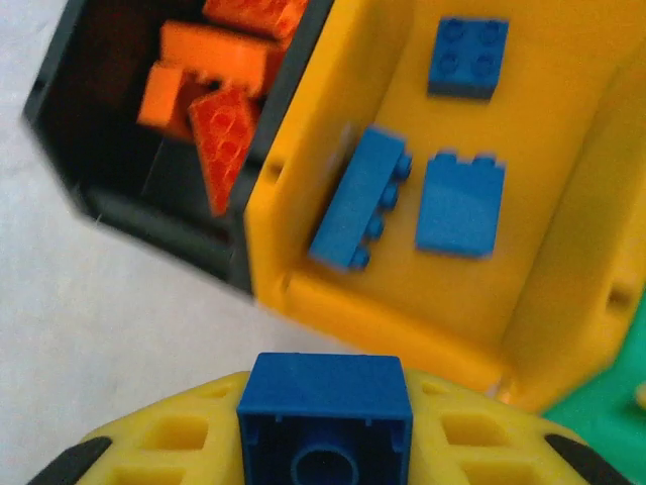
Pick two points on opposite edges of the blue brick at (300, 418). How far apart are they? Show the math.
Physical size ≈ 2.9 cm
Endpoints: (238, 418), (413, 418)
Size in the image = 413 - 238 = 175 px
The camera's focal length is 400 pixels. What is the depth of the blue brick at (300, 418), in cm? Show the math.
Depth = focal length * physical size / size in the image = 400 * 2.9 / 175 = 6.6 cm
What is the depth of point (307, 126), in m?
0.138
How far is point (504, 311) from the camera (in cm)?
18.7
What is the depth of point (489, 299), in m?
0.190
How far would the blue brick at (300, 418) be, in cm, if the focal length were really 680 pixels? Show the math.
Depth = focal length * physical size / size in the image = 680 * 2.9 / 175 = 11.3 cm
